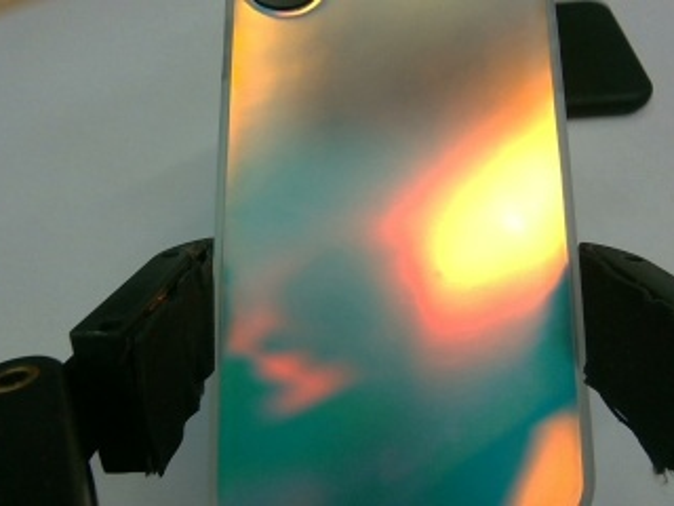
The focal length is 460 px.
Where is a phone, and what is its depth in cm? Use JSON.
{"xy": [399, 386], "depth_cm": 7.8}
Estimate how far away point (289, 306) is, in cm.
7.9
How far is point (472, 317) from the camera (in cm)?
8.0
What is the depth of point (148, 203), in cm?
20.4
